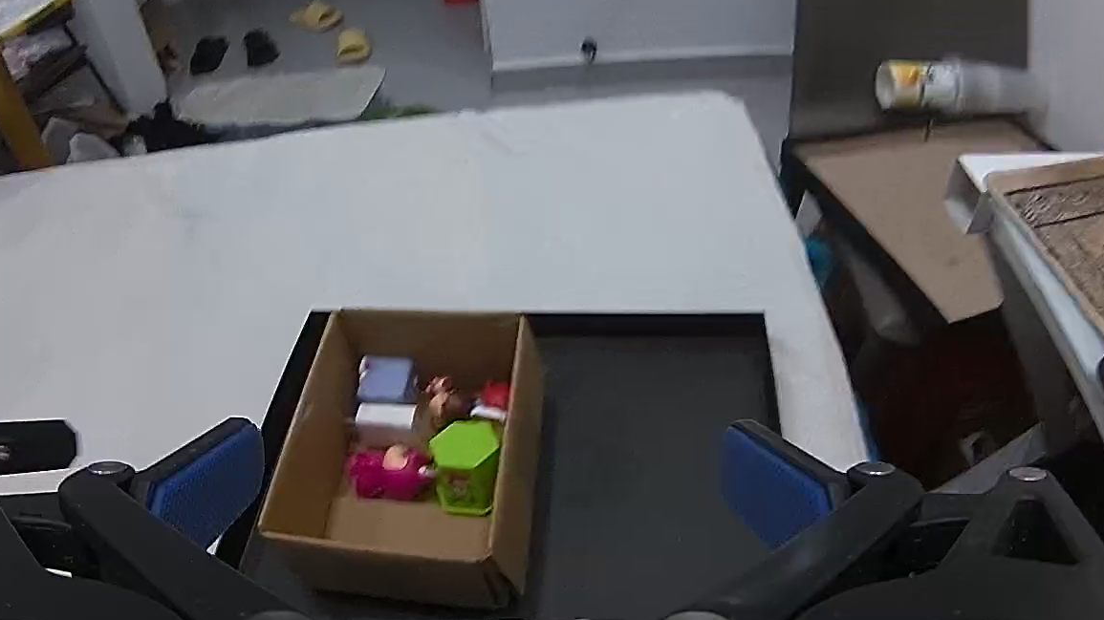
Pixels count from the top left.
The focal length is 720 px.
**Question:** What's the actual width across the cardboard box seen at [497, 349]? Roughly is fine.
**Answer:** 184 millimeters.

**Question:** Guess how far the cardboard box seen at [497, 349] is from the lens. Roughly is fine.
**Answer:** 549 millimeters.

**Question:** Say how far the cardboard box seen at [497, 349] is from the green cube seen at [465, 452]. Roughly is fine.
**Answer:** 89 millimeters.

**Question:** Looking at this photo, what's the depth of the black tray? Roughly is fine.
**Answer:** 494 millimeters.

**Question:** How much distance separates the camera from the green cube? Roughly is fine.
**Answer:** 495 millimeters.

